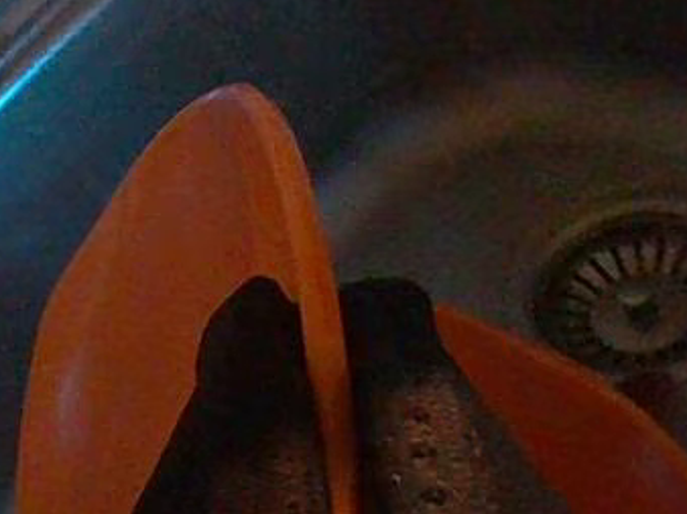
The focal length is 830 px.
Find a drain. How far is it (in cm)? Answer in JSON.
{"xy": [641, 283], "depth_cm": 36.4}
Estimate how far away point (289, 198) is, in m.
0.094
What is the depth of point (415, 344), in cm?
7.5
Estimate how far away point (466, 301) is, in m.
0.391
